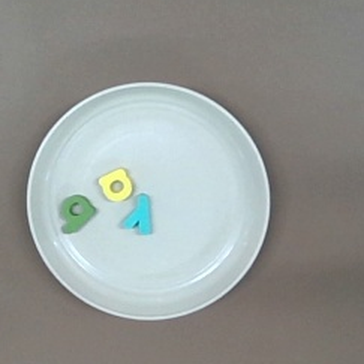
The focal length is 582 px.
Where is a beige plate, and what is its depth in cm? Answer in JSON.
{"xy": [186, 154], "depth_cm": 48.1}
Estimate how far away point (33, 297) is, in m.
0.525
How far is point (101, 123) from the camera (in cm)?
47.1
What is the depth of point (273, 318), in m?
0.525
